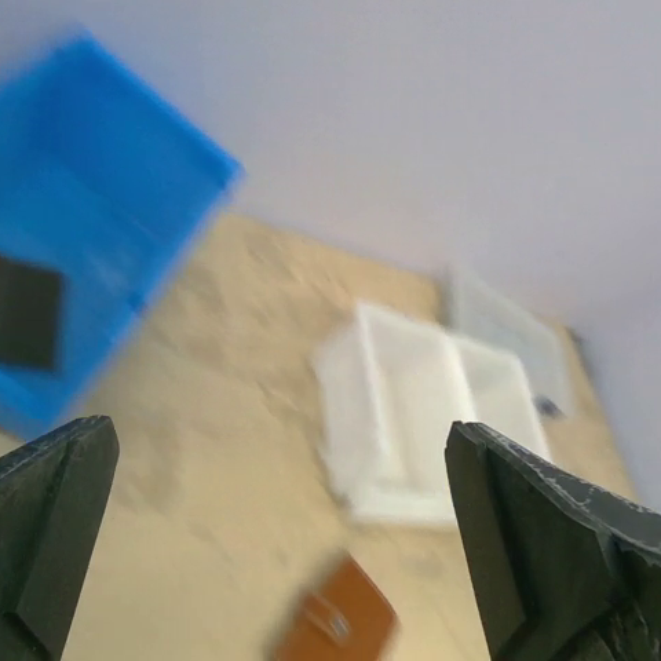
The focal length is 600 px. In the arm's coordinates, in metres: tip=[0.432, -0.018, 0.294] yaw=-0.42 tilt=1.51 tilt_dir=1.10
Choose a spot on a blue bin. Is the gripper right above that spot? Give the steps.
Blue bin: pixel (87, 179)
Spot straight below the gripper: (8, 624)
Error right in the image ≈ -0.041 m (measured parallel to the ground, though from here the point appears right of the landing spot)
Error up in the image ≈ 0.331 m
Image right, in the arm's axes = (cos(yaw), sin(yaw)) = (cos(-0.42), sin(-0.42)) = (0.913, -0.408)
Image up, in the arm's axes = (-sin(yaw), cos(yaw)) = (0.408, 0.913)
Move = error right × image right + error up × image up = -0.041 × (0.913, -0.408) + 0.331 × (0.408, 0.913) = (0.098, 0.319) m
Goal = tip + move = (0.432, -0.018) + (0.098, 0.319) = (0.530, 0.301) m
Length of the move = √(0.098² + 0.319²) = 0.334 m
Lined up (within 0.02 m)? 0.334 ≥ 0.02, so no
